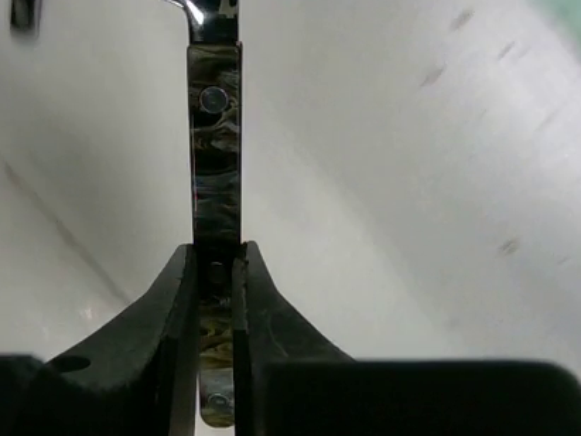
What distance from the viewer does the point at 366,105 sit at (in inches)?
10.69

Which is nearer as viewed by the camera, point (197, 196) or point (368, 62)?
point (197, 196)

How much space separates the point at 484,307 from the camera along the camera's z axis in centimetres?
29.1

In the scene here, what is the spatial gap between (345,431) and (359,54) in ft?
0.83

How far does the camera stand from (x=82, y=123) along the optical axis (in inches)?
10.67

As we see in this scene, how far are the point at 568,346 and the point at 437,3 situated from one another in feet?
0.59

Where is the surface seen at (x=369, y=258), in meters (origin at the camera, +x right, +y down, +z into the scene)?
(0.039, 0.020, 0.286)

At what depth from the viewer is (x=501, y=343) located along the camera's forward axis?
0.29 metres

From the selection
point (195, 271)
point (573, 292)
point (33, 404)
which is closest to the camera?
point (33, 404)

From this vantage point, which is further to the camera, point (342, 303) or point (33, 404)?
point (342, 303)

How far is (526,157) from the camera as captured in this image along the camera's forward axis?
27.7 cm

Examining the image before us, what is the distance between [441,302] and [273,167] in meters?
0.11

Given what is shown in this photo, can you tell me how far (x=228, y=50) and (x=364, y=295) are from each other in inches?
7.79

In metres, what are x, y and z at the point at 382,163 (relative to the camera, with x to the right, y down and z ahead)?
(0.044, -0.027, 0.277)

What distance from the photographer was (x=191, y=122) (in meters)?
0.12

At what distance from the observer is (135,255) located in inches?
11.18

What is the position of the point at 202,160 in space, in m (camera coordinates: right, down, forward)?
(-0.019, -0.013, 0.121)

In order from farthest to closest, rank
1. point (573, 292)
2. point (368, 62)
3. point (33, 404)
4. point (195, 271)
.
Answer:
point (573, 292), point (368, 62), point (195, 271), point (33, 404)

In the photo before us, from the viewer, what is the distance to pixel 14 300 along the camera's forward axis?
286 mm

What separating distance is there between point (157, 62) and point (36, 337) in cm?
15.6

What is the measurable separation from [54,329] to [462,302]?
0.688 ft

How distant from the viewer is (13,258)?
283mm

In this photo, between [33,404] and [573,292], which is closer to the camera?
[33,404]
